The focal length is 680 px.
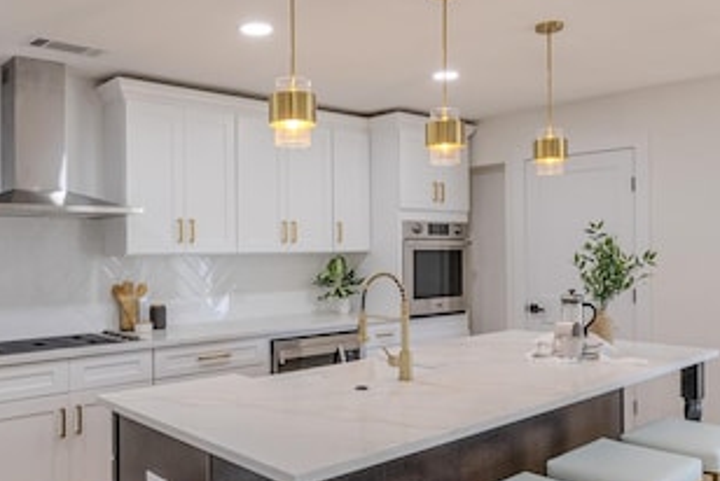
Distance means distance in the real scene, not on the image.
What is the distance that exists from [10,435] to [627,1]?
3.43m

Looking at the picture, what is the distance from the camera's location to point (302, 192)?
4820 mm

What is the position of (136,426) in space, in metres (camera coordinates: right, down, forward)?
(-0.73, 0.60, 2.13)

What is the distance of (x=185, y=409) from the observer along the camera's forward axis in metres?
2.04

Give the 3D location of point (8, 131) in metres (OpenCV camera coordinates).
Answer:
(-1.92, -0.59, 3.60)

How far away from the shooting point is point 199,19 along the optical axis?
3.08m

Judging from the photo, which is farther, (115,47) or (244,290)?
(244,290)

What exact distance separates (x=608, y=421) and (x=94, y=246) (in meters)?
3.00

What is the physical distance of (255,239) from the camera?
4.53 metres

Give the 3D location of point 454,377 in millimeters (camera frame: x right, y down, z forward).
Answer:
(347, 520, 2589)

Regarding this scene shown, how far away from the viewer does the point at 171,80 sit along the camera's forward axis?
162 inches

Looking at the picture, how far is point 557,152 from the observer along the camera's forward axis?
10.0 feet

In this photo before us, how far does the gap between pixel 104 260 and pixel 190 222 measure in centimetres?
57

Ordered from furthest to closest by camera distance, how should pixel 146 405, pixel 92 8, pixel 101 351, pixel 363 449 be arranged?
1. pixel 101 351
2. pixel 92 8
3. pixel 146 405
4. pixel 363 449

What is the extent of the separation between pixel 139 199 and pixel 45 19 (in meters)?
1.19

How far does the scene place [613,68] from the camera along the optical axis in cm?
419

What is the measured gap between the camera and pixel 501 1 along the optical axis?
9.83 feet

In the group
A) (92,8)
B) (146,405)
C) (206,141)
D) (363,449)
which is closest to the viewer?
(363,449)

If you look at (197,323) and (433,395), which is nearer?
(433,395)

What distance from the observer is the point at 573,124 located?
16.8 ft

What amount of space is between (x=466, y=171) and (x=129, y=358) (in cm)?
324

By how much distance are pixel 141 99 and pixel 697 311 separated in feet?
12.1

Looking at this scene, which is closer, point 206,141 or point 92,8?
point 92,8
